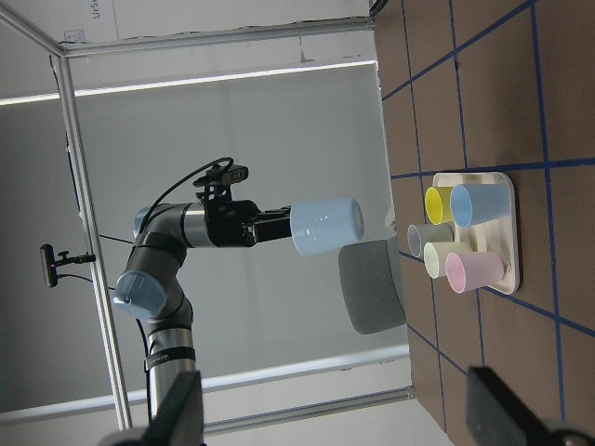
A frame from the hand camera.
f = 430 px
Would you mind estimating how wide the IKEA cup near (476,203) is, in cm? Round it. The real-world width of the IKEA cup near (476,203) is close to 7cm.
